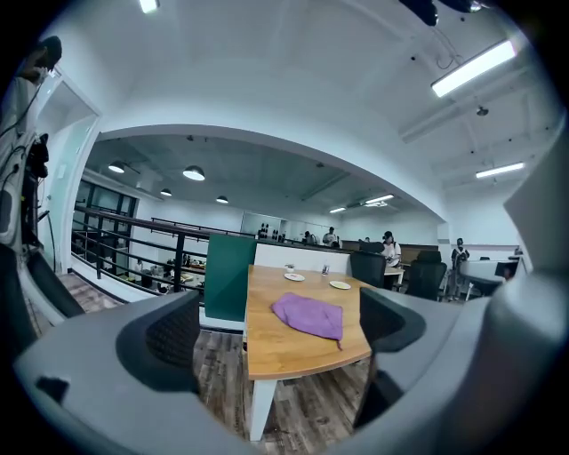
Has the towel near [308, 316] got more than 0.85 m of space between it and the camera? No.
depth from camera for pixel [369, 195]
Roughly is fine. About 4.77 m.
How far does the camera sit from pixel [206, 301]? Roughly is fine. About 1.13 m.
